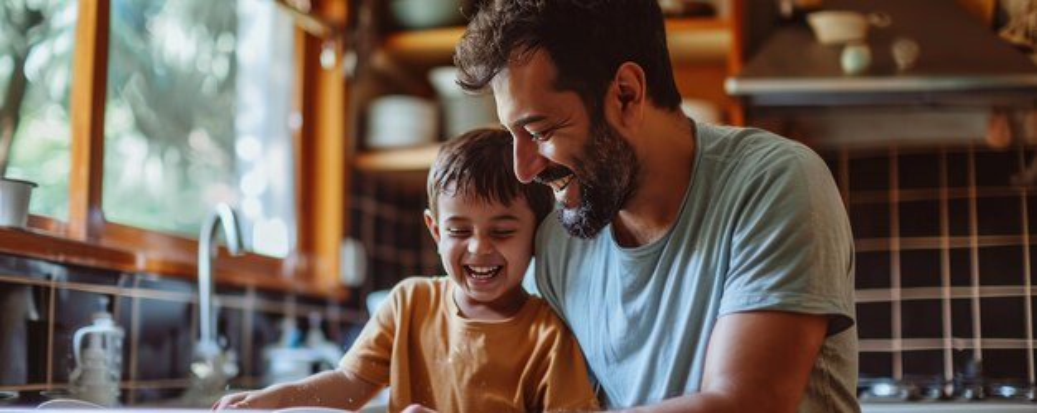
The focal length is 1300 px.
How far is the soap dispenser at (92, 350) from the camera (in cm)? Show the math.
Endpoints: (102, 295), (92, 402)
Actual size ≈ 16.7 cm
Size in the image = sqrt((102 - 92)^2 + (402 - 295)^2) = 107 px
Depth = focal length * actual size / size in the image = 1300 * 16.7 / 107 = 202.9 cm
